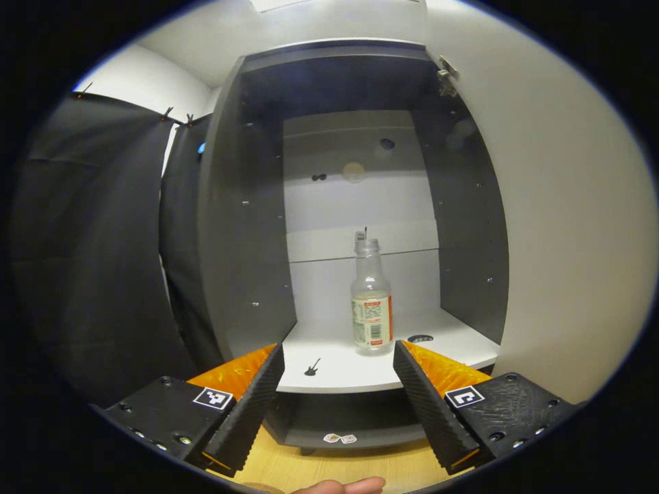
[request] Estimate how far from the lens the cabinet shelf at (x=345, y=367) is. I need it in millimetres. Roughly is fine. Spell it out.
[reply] two hundred seventy-four millimetres
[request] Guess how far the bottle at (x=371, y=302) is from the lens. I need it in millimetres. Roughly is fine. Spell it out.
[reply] three hundred one millimetres
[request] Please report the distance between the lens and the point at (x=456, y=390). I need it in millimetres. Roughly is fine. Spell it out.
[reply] sixty-three millimetres
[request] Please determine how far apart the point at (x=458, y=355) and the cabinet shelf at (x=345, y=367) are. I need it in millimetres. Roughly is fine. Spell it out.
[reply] one hundred sixty-six millimetres
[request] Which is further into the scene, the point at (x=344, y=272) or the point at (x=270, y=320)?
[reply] the point at (x=344, y=272)
